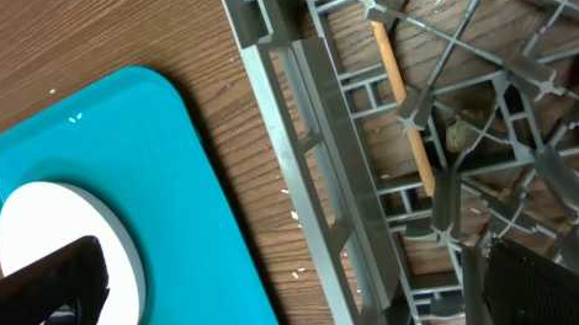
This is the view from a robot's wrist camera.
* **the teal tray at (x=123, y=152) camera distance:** 0.357 metres
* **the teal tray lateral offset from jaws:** left: 0.155 metres
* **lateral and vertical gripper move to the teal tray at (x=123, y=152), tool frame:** left: 0.155 metres, down: 0.110 metres
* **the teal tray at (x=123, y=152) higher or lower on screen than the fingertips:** higher
